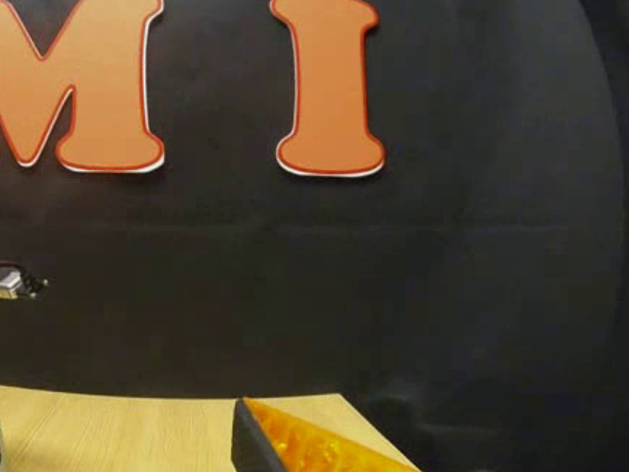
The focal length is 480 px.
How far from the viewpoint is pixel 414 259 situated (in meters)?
0.679

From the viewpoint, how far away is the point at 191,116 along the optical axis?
59.1cm

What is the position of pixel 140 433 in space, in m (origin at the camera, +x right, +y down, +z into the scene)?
(-0.186, 0.277, 0.493)

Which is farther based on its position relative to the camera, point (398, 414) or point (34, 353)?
point (398, 414)

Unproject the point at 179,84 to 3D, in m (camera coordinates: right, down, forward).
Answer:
(-0.172, -0.233, 0.583)

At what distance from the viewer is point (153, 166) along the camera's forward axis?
587mm

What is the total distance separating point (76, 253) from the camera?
582mm

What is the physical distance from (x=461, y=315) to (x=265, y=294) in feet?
1.044

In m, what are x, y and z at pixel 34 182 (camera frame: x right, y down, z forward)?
(-0.385, -0.085, 0.557)

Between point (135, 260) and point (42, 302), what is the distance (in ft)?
0.523

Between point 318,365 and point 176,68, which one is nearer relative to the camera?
point 176,68

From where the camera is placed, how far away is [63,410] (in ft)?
1.685

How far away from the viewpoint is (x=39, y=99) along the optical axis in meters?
0.540

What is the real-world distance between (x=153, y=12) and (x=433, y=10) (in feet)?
1.446

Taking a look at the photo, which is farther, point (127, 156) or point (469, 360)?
point (469, 360)

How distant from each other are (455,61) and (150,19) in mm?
468

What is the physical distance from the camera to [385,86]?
644 millimetres

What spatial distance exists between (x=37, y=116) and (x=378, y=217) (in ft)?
1.672

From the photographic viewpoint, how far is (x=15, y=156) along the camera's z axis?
545mm

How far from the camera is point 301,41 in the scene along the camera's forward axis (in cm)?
61.4

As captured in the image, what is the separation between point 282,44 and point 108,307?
49.1 cm
